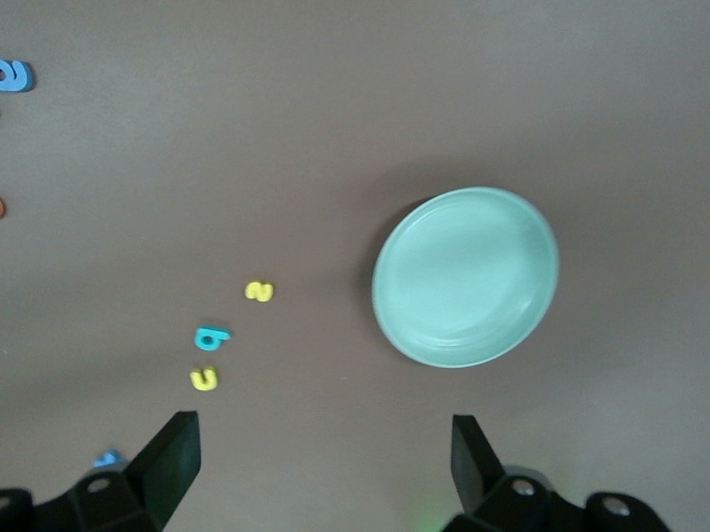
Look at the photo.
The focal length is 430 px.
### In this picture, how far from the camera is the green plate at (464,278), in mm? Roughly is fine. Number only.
465

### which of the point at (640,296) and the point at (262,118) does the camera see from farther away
point at (640,296)

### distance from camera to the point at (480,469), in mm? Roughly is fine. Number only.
114

